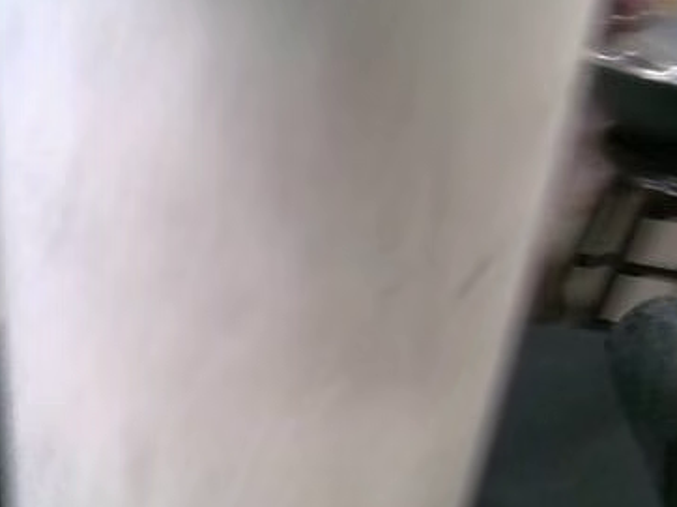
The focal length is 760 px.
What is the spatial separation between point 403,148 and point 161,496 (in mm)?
29

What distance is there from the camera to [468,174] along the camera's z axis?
4.7cm

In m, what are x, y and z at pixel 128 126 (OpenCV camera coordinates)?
(-0.012, -0.007, 0.044)

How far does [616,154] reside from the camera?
903 millimetres

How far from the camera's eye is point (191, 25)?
0.041m

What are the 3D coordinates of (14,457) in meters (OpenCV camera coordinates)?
(-0.026, 0.016, 0.058)

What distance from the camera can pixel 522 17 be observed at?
45 millimetres

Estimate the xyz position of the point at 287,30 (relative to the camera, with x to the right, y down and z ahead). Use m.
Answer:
(-0.003, -0.012, 0.040)

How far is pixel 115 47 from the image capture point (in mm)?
43

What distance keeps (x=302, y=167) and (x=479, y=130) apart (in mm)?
11

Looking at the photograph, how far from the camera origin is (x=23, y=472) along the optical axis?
0.188 feet

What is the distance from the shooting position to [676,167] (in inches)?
35.02

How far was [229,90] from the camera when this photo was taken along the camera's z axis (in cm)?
4.2

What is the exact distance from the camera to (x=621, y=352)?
0.094 m

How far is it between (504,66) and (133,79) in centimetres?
2.2
